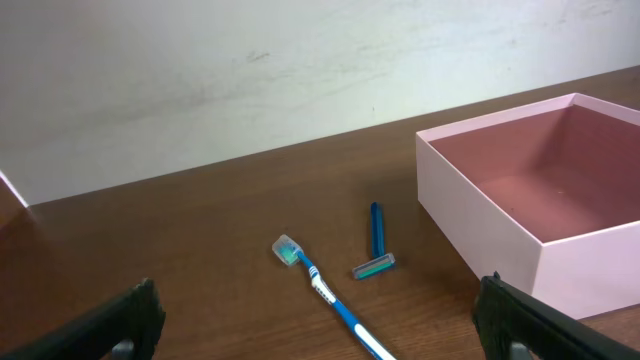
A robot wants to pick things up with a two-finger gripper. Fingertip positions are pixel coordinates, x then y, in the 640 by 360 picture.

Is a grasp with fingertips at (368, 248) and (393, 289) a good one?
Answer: Yes

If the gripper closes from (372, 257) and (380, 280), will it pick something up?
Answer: Yes

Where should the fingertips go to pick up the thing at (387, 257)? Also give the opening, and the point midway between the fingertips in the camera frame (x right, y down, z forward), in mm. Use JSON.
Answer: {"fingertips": [[368, 257], [380, 281]], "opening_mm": 34, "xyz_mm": [52, 87, 319]}

